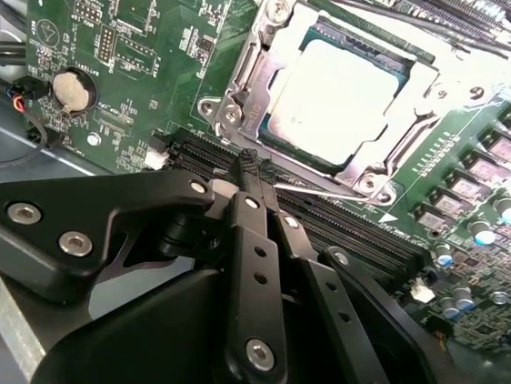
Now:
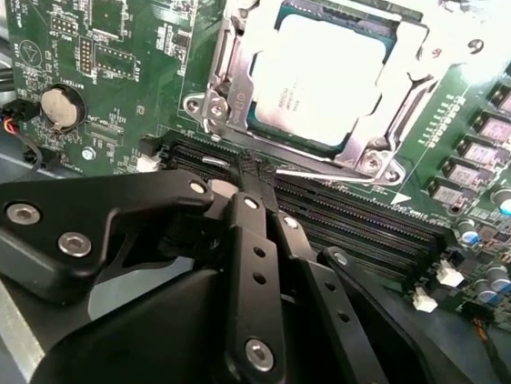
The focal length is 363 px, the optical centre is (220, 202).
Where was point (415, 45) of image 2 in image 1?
[425, 85]
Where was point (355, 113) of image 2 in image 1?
[360, 138]
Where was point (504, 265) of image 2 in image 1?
[469, 286]
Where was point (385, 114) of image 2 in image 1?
[387, 142]
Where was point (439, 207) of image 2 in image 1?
[421, 230]
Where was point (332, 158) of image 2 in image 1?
[333, 175]
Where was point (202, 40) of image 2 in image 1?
[225, 48]
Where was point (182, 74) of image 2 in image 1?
[201, 76]
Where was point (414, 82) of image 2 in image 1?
[418, 117]
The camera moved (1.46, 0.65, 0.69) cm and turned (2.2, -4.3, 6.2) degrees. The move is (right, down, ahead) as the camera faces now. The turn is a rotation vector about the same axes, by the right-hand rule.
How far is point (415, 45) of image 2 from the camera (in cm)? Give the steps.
Same point in image 1: (425, 85)
Lens distortion: small
With the camera's turn undone = (425, 85) rotated by (-2.2, 4.3, -6.2) degrees = (446, 72)
Shift in x = 446 − 415 = 31 px
Pixels from centre = 446 − 220 = 226 px
Depth = (focal length × move right − pixels from centre × move ahead) ÷ shift = (363 × 1.46 − 226 × 0.69) ÷ 31 = (529.98 − 155.94) ÷ 31 = 374.04 ÷ 31 = 12.1 cm
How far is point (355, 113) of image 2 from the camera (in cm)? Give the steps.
Same point in image 1: (360, 138)
Lens distortion: small
With the camera's turn undone = (360, 138) rotated by (-2.2, 4.3, -6.2) degrees = (384, 134)
Shift in x = 384 − 355 = 29 px
Pixels from centre = 384 − 220 = 164 px
Depth = (focal length × move right − pixels from centre × move ahead) ÷ shift = (363 × 1.46 − 164 × 0.69) ÷ 29 = (529.98 − 113.16) ÷ 29 = 416.82 ÷ 29 = 14.4 cm
